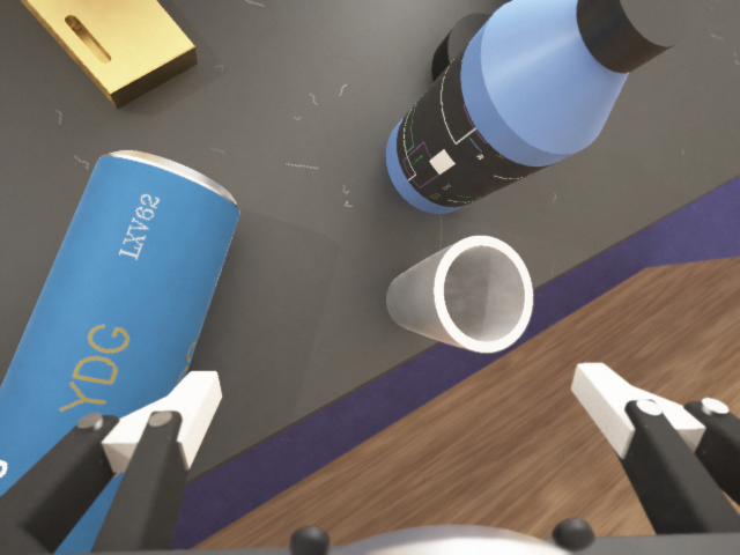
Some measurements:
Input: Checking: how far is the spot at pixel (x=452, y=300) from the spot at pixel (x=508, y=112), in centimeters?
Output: 9.9
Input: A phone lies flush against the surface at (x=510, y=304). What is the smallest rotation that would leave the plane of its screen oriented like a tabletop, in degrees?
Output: 86
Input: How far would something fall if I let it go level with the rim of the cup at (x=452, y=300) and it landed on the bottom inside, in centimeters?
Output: 5.9
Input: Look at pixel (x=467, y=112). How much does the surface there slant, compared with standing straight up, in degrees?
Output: 1
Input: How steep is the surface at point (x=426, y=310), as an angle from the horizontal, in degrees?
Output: 85
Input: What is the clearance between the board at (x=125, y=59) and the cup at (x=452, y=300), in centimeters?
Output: 14.3
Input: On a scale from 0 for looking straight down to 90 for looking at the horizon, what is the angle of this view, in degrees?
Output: 21
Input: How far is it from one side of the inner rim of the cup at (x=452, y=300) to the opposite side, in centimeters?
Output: 3.9
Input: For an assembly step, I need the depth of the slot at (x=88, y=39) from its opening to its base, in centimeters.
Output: 0.8
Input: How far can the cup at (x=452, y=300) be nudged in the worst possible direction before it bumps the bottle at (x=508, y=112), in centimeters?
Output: 2.9
